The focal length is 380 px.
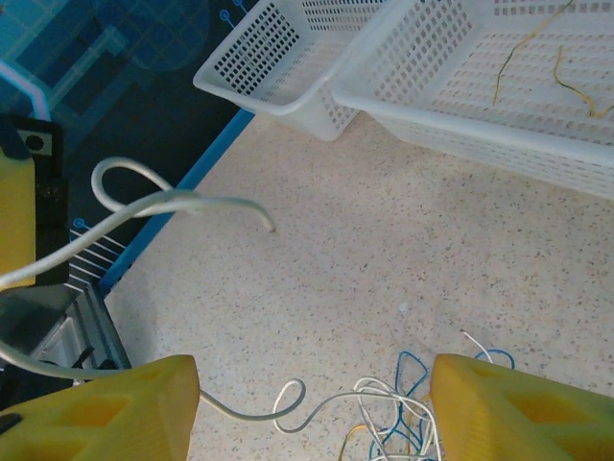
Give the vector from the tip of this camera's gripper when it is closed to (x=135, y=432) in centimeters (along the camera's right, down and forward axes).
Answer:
(-3.1, 0.0, -2.9)

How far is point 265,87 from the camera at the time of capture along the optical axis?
70.6cm

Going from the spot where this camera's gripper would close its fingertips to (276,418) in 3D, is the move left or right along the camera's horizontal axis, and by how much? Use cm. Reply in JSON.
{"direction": "left", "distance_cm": 3.2}

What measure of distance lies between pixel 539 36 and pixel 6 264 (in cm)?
52.1

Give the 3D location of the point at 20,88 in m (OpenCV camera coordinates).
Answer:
(-0.415, -0.210, 0.537)

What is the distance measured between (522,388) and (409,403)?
0.264 metres

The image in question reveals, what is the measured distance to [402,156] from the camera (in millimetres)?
448

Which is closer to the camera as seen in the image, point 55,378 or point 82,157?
point 55,378

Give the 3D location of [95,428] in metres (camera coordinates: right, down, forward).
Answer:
(-0.035, 0.032, 0.062)

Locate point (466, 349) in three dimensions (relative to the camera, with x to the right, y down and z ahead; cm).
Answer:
(13.0, 9.4, 30.6)

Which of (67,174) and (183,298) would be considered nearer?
(183,298)

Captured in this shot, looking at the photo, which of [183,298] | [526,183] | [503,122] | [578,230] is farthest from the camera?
[183,298]

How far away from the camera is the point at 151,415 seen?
0.229ft

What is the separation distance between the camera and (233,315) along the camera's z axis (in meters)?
0.465

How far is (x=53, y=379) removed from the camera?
0.402 metres

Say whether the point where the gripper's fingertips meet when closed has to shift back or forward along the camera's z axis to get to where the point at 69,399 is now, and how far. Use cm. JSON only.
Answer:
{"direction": "back", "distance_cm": 2.2}

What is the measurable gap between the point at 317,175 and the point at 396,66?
0.543 ft

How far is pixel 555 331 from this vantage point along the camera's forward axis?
28.0 cm

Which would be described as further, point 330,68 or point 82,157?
point 82,157

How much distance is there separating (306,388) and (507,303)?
0.198 m

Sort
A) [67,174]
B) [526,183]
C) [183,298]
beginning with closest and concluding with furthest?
[526,183] → [183,298] → [67,174]

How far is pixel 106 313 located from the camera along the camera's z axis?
2.038 feet

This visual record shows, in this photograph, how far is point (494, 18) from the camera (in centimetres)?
45.7

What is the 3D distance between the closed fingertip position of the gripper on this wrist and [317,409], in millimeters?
285

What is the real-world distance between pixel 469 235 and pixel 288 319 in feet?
0.682

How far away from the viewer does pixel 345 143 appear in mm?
514
